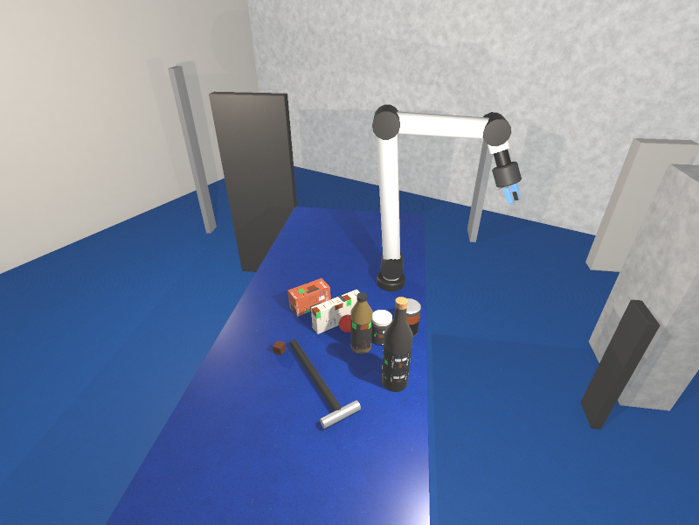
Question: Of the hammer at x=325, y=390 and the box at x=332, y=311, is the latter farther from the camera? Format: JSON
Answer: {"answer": true}

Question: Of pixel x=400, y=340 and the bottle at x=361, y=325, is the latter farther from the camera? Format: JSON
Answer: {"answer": true}

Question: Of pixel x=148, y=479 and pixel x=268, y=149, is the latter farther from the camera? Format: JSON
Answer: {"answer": true}

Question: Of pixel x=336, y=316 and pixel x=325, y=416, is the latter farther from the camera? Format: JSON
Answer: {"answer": false}

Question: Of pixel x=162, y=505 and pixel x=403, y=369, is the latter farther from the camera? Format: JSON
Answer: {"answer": true}

